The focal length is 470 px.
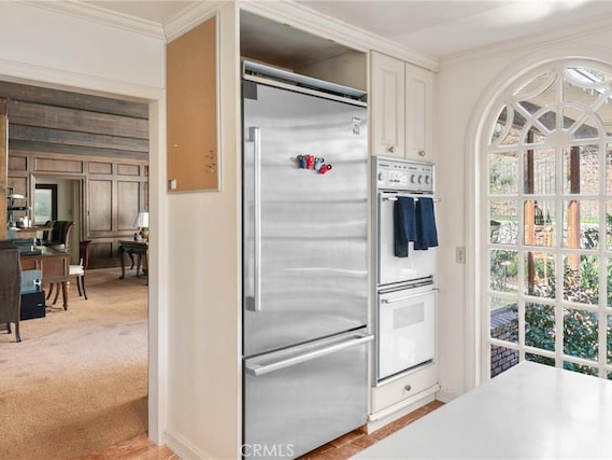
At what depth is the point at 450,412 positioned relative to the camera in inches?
46.6

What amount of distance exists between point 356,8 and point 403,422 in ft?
8.23

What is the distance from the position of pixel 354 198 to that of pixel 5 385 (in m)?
3.15

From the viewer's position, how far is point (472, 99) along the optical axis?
312 cm

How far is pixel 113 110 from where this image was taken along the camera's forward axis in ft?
23.7

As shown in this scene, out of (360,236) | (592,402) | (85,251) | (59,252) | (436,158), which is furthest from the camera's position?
(85,251)

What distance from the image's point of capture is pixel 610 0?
7.55ft

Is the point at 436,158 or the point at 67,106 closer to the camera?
the point at 436,158

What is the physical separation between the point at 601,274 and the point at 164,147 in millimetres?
2634

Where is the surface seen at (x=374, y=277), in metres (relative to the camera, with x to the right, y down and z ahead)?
(0.42, 0.29, 2.86)

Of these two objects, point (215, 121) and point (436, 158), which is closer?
point (215, 121)

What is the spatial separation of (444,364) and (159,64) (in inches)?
107

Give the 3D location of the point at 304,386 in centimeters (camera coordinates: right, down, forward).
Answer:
(0, 83, 250)

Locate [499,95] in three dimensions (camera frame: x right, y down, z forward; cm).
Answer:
(127, -88, 302)

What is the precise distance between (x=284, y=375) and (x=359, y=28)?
77.8 inches

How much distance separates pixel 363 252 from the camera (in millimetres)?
2807

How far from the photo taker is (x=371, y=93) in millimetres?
2836

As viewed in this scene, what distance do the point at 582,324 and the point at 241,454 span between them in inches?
82.3

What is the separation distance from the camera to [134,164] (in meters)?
10.2

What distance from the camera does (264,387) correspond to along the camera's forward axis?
91.9 inches

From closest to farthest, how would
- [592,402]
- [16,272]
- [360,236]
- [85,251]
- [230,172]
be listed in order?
1. [592,402]
2. [230,172]
3. [360,236]
4. [16,272]
5. [85,251]

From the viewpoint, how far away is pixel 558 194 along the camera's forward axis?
2816mm

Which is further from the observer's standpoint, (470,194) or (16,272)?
(16,272)
